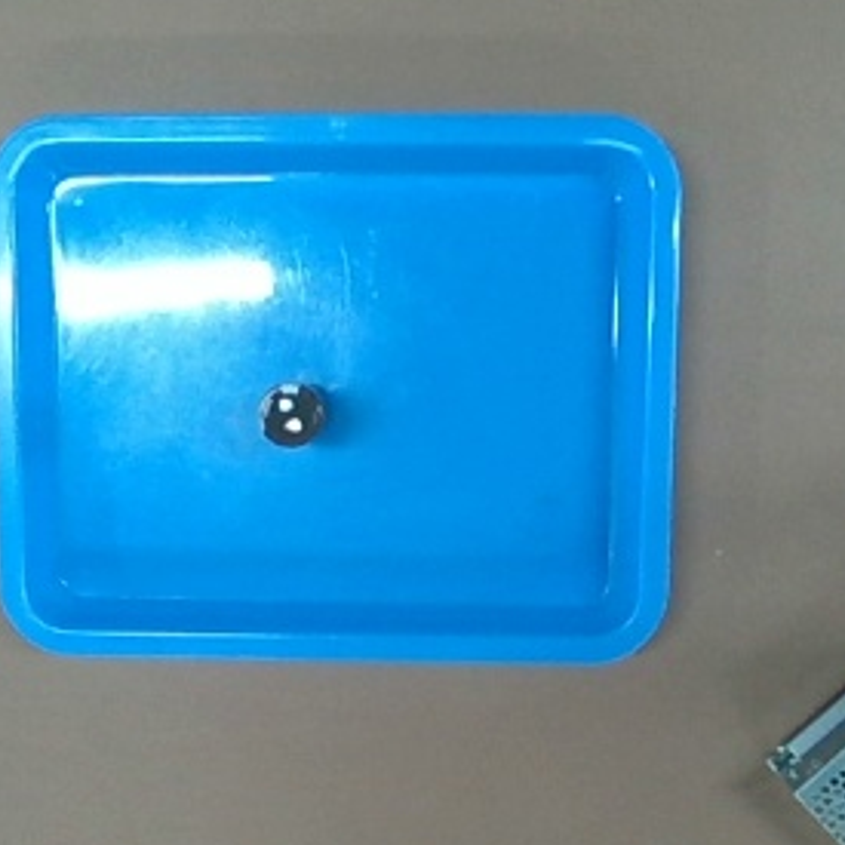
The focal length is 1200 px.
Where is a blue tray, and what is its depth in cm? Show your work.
Position in the image: (459, 281)
Edge pixels: (333, 118), (333, 656)
Apparent size = 656 - 118 = 538 px
Actual size: about 26.0 cm
Depth = focal length * actual size / apparent size = 1200 * 26.0 / 538 = 58.0 cm
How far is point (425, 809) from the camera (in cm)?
63.1
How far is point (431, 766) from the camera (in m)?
0.63
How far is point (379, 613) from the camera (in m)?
0.61
